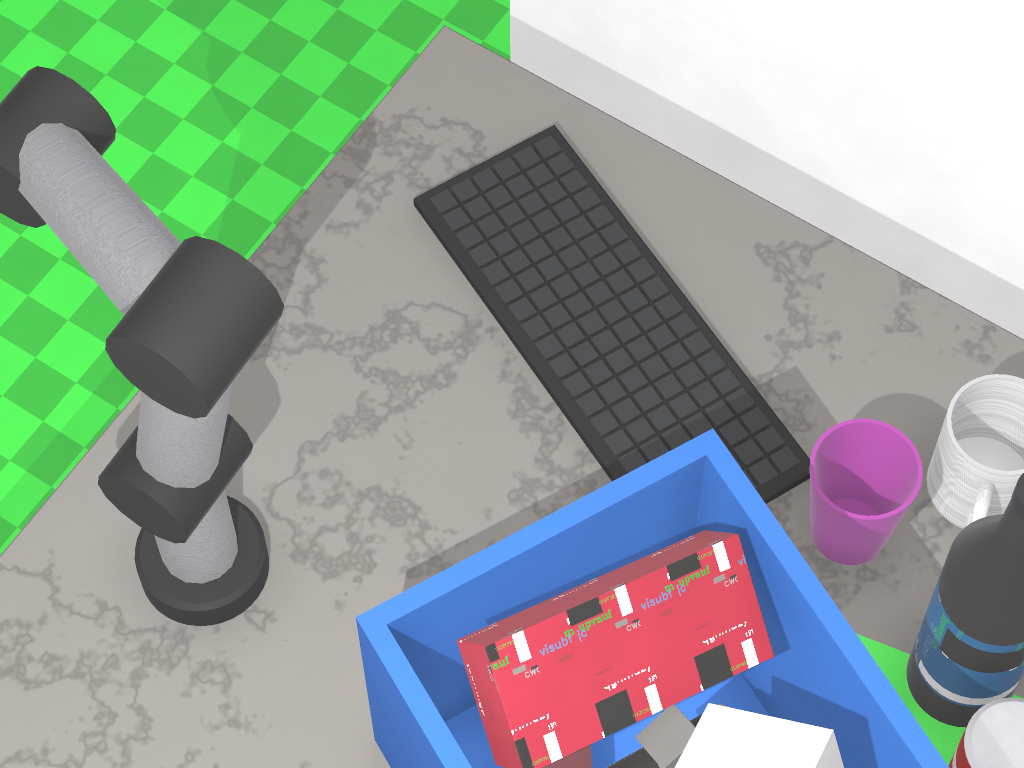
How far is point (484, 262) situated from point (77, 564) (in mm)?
381

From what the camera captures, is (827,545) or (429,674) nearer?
(429,674)

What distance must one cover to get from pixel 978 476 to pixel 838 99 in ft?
1.28

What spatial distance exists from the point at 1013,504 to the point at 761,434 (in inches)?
13.74

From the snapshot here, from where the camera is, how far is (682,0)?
1952 mm

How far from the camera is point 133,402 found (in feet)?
5.93

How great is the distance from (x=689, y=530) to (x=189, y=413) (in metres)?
0.40

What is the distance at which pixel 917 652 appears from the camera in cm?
165.4

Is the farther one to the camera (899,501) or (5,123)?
(899,501)

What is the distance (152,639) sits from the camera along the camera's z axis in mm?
1716

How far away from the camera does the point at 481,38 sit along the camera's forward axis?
2737 millimetres

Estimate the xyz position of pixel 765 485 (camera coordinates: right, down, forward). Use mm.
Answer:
(184, 74, 1756)

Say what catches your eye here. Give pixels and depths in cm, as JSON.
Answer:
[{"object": "mug", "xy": [985, 439], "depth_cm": 178.5}, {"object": "cup", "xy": [860, 485], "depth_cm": 174.6}]

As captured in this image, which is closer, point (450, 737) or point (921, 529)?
point (450, 737)

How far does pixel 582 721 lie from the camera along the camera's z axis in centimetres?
146.1

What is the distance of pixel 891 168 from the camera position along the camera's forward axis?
1.96 meters

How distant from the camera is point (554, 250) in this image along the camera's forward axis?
6.071 ft

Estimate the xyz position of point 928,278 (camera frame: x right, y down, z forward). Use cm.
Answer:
(35.5, -9.0, 205.7)
